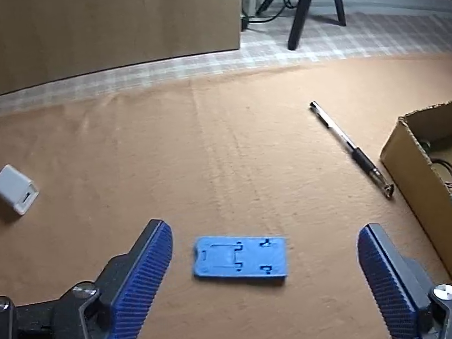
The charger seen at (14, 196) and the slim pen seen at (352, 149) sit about 39.0 cm from each other.
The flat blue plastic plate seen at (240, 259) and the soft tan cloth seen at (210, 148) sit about 13.6 cm from each other.
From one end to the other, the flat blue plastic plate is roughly 8.4 cm.
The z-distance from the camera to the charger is 26.7 cm.
